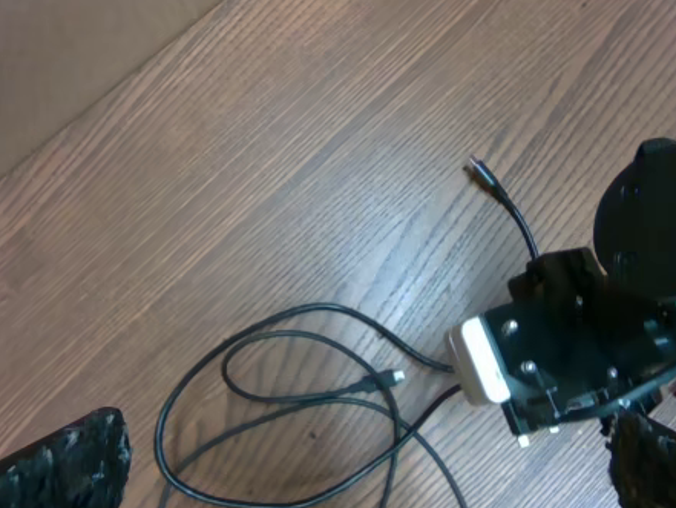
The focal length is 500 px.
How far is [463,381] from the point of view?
0.240m

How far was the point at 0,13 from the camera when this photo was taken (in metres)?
0.334

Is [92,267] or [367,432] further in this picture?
[92,267]

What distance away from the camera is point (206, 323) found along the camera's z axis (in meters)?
0.389

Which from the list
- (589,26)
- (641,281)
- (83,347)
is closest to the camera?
(641,281)

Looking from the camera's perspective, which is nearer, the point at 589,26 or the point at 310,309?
the point at 310,309

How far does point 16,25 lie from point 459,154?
0.326 meters

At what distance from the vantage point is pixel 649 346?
0.227 meters

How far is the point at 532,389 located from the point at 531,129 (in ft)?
0.840

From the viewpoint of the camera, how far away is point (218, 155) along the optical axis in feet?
1.371

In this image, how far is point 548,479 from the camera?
34.8cm

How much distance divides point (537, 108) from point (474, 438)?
0.893ft

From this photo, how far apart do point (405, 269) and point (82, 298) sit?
25.2cm

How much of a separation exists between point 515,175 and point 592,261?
13.3 centimetres

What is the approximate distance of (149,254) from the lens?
40.4 cm

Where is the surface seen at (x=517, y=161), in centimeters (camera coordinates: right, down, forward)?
(14.8, -7.6, 40.1)

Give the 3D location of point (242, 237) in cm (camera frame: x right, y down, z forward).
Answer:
(-7.4, -1.3, 40.2)

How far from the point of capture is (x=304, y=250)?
1.299 ft

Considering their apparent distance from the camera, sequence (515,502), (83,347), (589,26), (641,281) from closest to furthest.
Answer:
(641,281), (515,502), (83,347), (589,26)

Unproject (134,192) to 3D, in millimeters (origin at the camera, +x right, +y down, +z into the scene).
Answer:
(-164, -50, 416)

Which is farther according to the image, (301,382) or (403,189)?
(403,189)

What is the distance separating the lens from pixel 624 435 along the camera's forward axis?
0.086m

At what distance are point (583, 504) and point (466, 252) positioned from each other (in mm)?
201
